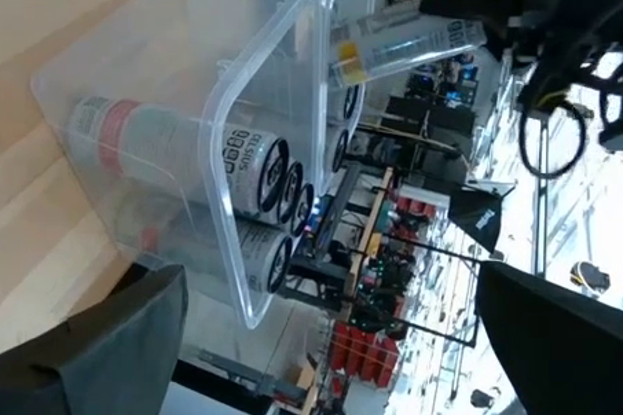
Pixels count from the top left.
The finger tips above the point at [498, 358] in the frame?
yes
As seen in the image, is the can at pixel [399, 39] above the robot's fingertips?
yes
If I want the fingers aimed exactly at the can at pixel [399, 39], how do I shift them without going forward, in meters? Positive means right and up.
(0.091, 0.057)
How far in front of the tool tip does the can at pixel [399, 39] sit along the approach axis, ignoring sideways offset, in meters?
0.318
